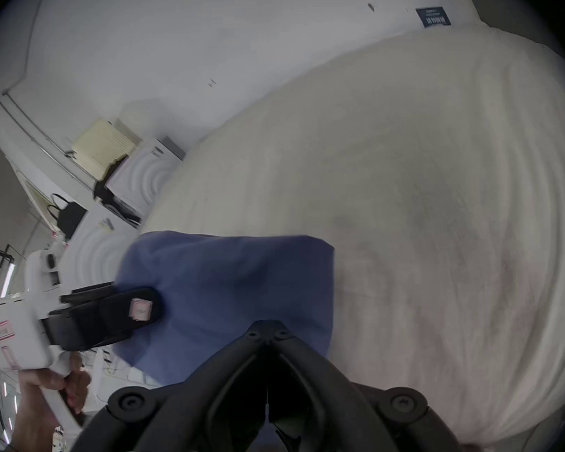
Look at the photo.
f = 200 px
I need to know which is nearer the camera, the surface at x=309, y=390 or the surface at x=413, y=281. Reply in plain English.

The surface at x=309, y=390.

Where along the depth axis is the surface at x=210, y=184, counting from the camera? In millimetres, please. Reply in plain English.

It's about 498 mm away.

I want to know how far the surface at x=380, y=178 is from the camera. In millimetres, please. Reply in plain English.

It's 194 mm away.

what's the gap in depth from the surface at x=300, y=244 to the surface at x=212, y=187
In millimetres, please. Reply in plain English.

Around 344 mm, I think.

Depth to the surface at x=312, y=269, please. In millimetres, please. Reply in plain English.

It's about 132 mm away.

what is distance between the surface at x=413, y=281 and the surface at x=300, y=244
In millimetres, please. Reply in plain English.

About 93 mm apart.

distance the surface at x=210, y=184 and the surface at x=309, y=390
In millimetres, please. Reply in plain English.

I get 518 mm.

